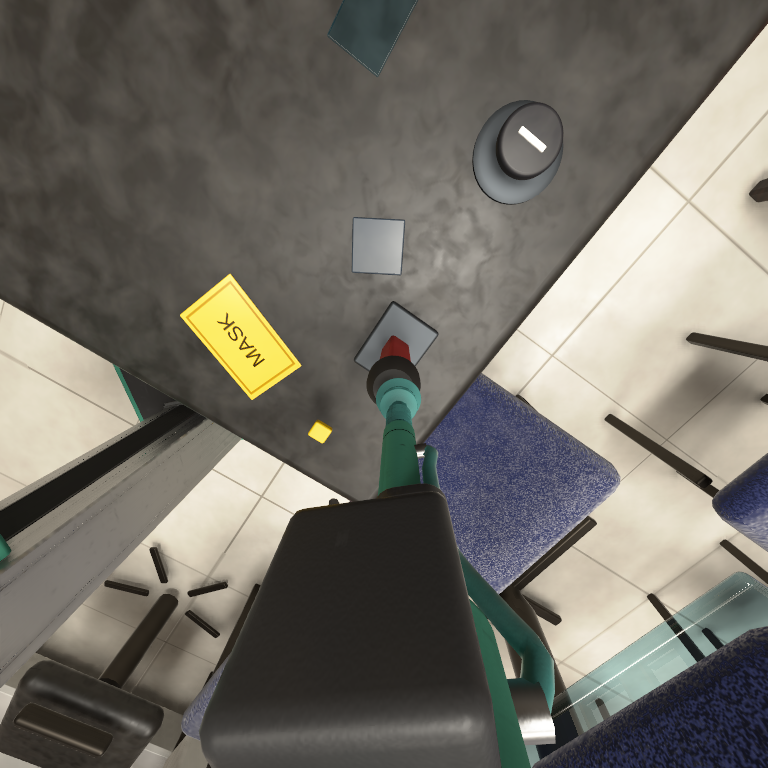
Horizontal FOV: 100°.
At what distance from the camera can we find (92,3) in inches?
12.28

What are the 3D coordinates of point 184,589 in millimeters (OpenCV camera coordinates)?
(-1027, 1058, 1633)

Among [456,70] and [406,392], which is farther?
[456,70]

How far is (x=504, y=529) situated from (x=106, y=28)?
3.270 ft

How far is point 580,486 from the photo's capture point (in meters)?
0.703

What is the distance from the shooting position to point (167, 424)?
0.819 m

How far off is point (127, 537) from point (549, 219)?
79.9 cm

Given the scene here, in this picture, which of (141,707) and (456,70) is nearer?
(456,70)

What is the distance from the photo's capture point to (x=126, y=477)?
57.1cm

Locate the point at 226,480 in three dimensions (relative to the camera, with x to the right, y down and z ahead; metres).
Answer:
(-0.697, 0.427, 1.405)

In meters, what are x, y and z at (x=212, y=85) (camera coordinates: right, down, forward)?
(-0.178, -0.309, 0.329)

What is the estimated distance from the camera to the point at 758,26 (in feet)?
0.977

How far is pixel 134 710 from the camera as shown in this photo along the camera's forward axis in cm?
108.7

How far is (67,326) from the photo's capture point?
41.9cm

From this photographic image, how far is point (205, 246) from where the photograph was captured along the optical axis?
1.244ft

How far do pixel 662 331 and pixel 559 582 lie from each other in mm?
1203

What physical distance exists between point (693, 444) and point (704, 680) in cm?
116.5

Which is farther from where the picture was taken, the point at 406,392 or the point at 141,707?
the point at 141,707

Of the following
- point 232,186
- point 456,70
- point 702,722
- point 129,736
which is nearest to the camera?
point 456,70

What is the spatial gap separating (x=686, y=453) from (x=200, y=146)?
176.5cm

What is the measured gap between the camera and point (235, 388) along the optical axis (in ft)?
1.432

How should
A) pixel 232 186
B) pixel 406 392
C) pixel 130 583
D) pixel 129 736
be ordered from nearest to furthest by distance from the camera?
pixel 406 392
pixel 232 186
pixel 129 736
pixel 130 583

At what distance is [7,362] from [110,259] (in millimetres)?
1466
